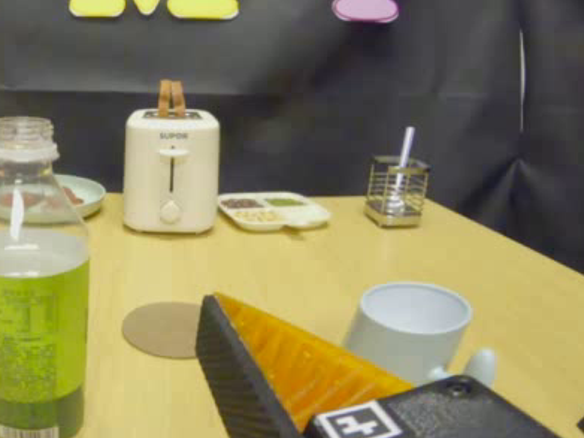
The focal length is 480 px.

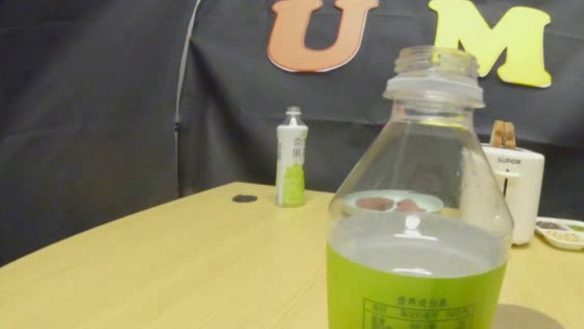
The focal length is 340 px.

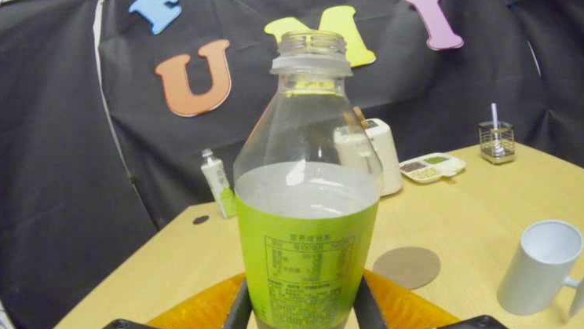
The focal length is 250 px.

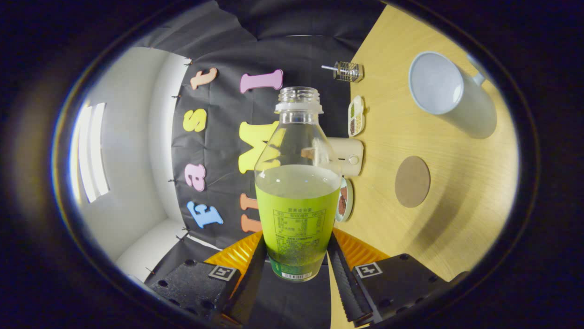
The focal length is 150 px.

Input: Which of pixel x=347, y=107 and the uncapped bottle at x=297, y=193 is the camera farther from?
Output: pixel x=347, y=107
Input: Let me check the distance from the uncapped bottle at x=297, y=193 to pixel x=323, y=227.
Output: roughly 3.8 centimeters
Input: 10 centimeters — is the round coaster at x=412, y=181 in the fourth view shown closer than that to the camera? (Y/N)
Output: N
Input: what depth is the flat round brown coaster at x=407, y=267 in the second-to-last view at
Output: roughly 28.3 centimeters
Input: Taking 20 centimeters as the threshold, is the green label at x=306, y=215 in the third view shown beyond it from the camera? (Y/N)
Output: N
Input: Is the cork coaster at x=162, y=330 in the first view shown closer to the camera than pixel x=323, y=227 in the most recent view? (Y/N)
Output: N
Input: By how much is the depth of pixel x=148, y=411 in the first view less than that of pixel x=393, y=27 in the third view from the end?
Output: 49.8 centimeters
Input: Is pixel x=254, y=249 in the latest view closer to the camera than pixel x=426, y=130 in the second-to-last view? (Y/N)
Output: Y
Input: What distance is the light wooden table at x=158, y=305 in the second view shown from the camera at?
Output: roughly 27.0 centimeters
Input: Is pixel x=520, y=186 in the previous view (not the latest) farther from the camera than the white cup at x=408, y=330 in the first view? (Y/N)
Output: Y
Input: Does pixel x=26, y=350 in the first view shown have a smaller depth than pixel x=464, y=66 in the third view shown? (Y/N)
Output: Y
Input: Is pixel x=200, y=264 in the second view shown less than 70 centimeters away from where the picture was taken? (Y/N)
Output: Y
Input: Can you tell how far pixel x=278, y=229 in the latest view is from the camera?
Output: roughly 9.2 centimeters
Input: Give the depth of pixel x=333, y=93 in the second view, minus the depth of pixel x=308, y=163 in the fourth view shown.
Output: 73.5 centimeters
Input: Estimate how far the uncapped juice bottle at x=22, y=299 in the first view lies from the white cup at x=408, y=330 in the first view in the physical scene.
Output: roughly 18.7 centimeters
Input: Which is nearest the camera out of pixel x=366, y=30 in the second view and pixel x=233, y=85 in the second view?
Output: pixel x=366, y=30 in the second view
